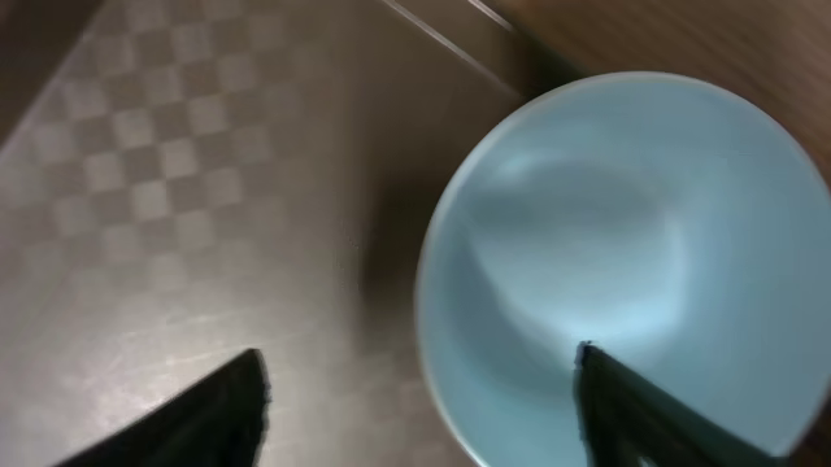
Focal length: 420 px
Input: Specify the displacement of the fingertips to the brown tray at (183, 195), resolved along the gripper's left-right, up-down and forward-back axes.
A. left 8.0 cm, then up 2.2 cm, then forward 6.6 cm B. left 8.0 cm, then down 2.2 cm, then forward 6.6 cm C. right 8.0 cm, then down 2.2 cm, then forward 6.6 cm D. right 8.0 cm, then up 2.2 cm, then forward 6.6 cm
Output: A
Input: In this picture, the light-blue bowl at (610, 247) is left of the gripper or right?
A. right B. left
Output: A
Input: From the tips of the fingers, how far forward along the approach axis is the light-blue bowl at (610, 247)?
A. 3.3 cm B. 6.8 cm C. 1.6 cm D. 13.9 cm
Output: B
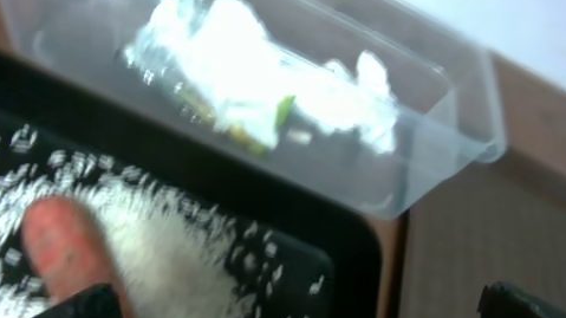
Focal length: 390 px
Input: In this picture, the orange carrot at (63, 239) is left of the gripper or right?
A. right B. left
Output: B
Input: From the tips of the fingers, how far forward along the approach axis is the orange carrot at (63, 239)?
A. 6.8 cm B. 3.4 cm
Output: A
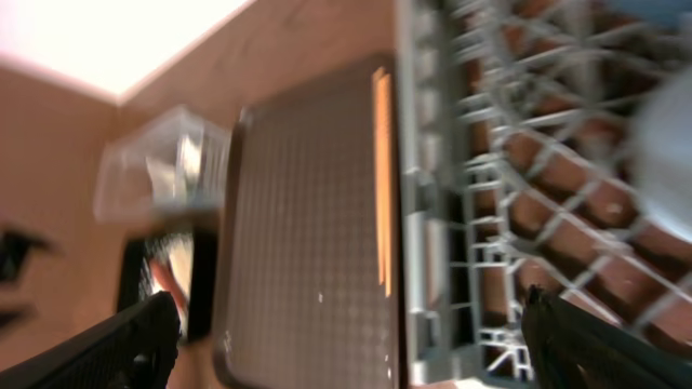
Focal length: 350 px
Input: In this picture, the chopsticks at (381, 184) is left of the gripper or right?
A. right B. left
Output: A
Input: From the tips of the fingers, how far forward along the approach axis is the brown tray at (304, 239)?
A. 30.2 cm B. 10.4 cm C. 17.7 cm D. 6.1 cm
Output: A
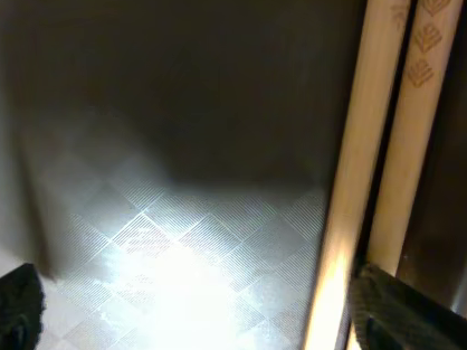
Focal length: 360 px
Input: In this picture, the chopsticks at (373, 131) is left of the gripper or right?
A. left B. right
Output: B
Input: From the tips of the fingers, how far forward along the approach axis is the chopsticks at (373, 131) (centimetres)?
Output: 0.7 cm.
